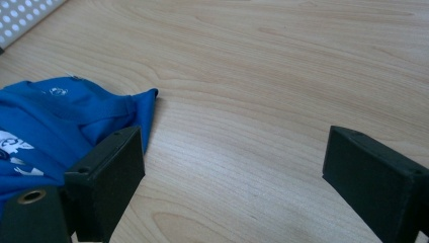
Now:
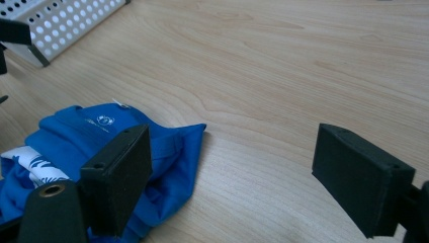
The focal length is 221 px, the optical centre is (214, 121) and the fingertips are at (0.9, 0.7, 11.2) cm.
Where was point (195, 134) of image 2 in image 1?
[146, 98]
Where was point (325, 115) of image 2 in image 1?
[265, 73]
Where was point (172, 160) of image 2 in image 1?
[125, 121]
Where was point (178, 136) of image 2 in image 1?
[130, 100]
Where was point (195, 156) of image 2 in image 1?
[147, 117]
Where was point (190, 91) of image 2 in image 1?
[145, 64]
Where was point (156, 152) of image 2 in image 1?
[105, 112]
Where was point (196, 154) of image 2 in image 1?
[149, 116]
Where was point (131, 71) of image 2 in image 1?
[88, 51]
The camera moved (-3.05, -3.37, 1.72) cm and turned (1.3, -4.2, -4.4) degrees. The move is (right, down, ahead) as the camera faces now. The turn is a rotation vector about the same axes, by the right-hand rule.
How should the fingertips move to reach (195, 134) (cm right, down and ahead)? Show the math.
In image 1: (146, 98)
Lens distortion: small
Corrected for the turn = (146, 98) rotated by (-1.3, 4.2, 4.4) degrees = (165, 99)
Parallax in y = 99 - 134 = -35 px
Pixels from centre = 99 - 121 = -22 px
Depth = (focal length · move down - pixels from centre · move ahead) / parallax = (221 · (-3.37) - (-22) · 1.72) / (-35) = (-744.77 - (-37.84)) / (-35) = -706.93 / (-35) = 20.2 cm
Right of the camera = (x - centre x) · depth / focal length = (195 - 214) · 20.2 / 221 = -1.7 cm
Down from the camera = (y - centre y) · depth / focal length = (134 - 121) · 20.2 / 221 = 1.2 cm
From the fingertips = (right, down, depth) - fingertips = (-1.7, 1.2, 20.2) - (0.9, 0.7, 11.2) = (-2.6, 0.5, 9.0) cm
Between the fingers? no
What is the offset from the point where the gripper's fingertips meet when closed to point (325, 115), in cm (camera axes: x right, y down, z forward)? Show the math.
In image 1: (265, 73)
Lens distortion: small
Corrected for the turn = (265, 73) rotated by (-1.3, 4.2, 4.4) degrees = (286, 82)
Parallax in x = 286 - 325 = -39 px
Pixels from centre = 286 - 214 = 72 px
Depth = (focal length · move right - pixels from centre · move ahead) / parallax = (221 · (-3.05) - 72 · 1.72) / (-39) = (-674.05 - 123.84) / (-39) = -797.89 / (-39) = 20.5 cm
Right of the camera = (x - centre x) · depth / focal length = (325 - 214) · 20.5 / 221 = 10.3 cm
Down from the camera = (y - centre y) · depth / focal length = (115 - 121) · 20.5 / 221 = -0.6 cm
From the fingertips = (right, down, depth) - fingertips = (10.3, -0.6, 20.5) - (0.9, 0.7, 11.2) = (9.4, -1.3, 9.3) cm
Between the fingers? no
